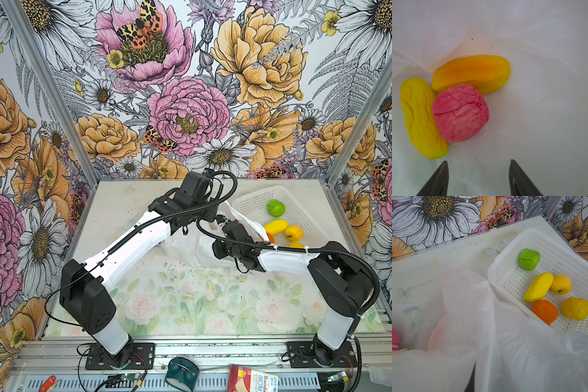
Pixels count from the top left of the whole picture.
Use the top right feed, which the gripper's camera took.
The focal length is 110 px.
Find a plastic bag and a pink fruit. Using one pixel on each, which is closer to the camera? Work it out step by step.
Plastic bag: pixel (562, 85), depth ≈ 17.2 cm
Pink fruit: pixel (461, 112), depth ≈ 12.8 cm
Comparison: 12.8 < 17.2
Closer: pink fruit
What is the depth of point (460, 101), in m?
0.13
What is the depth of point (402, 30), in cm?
29.1
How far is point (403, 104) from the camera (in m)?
0.15
